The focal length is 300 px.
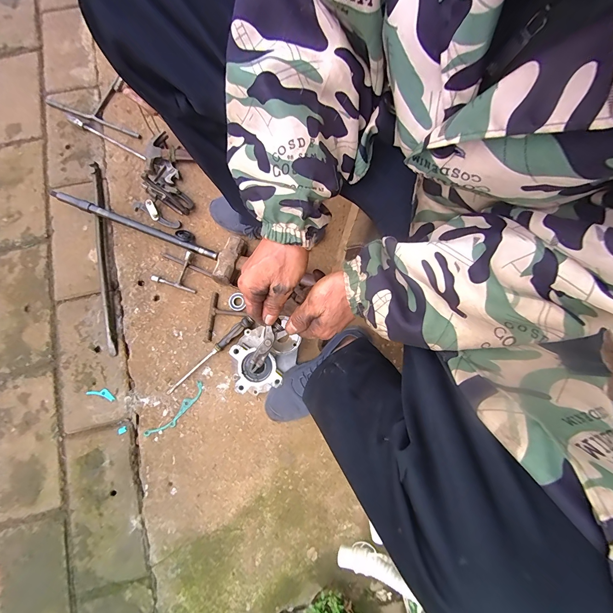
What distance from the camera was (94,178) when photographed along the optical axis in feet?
2.662

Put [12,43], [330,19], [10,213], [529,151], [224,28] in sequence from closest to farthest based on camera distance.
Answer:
1. [529,151]
2. [330,19]
3. [224,28]
4. [10,213]
5. [12,43]

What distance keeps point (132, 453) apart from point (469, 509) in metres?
0.681

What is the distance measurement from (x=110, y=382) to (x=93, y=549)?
0.323 meters

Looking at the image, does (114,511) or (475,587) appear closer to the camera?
(475,587)

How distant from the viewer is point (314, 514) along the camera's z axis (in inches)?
24.50

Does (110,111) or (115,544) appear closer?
(115,544)

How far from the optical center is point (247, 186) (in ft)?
0.997

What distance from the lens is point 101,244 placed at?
75.8cm

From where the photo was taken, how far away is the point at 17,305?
0.725 m

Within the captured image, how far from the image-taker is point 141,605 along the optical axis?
0.589 meters

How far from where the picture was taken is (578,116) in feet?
0.484

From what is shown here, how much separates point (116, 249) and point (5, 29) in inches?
41.30

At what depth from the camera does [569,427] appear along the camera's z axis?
0.688ft

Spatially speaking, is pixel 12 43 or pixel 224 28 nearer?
pixel 224 28

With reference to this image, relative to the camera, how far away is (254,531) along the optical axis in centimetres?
60.9

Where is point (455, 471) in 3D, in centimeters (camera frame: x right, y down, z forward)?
(10.9, 12.1, 22.1)

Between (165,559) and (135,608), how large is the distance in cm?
10.6

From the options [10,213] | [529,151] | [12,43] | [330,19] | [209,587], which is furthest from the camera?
[12,43]

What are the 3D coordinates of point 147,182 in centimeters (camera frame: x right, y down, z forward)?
(-37.2, -29.0, 70.4)

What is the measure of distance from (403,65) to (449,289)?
0.179 m

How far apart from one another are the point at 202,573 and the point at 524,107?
0.829 meters

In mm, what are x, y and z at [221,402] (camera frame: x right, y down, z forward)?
(-189, 213, 668)
